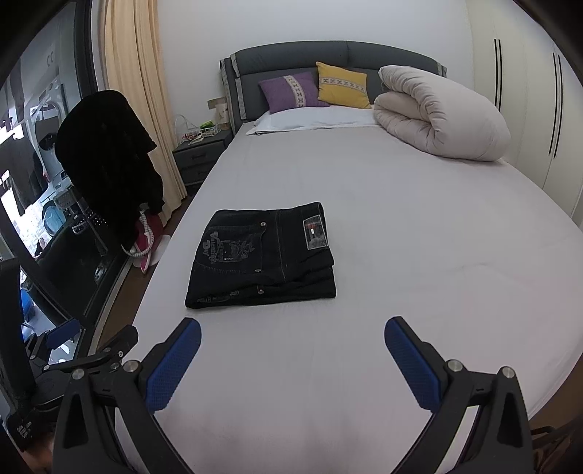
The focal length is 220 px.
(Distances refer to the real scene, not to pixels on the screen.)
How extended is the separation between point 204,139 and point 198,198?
4.144 feet

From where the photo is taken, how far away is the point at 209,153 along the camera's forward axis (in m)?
1.583

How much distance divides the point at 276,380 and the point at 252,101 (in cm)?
185.2

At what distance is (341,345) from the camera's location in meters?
0.287

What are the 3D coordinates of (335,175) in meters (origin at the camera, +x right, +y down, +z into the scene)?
(0.132, -0.240, 0.673)

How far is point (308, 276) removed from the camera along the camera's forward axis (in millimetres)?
358

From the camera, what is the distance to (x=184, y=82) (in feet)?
4.618

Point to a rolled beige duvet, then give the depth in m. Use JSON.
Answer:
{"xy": [441, 116], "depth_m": 0.655}

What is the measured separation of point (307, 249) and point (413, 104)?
0.958m

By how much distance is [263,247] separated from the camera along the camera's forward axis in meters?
0.425

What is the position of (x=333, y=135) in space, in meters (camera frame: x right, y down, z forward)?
(0.213, -0.608, 1.053)

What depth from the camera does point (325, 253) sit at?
38.5cm

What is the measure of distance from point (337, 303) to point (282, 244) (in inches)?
6.03

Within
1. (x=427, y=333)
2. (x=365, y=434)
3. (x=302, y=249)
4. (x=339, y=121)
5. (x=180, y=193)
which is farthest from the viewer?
(x=180, y=193)

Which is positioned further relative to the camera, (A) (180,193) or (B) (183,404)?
(A) (180,193)

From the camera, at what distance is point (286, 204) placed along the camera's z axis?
0.575 meters

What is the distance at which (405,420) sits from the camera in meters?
0.193
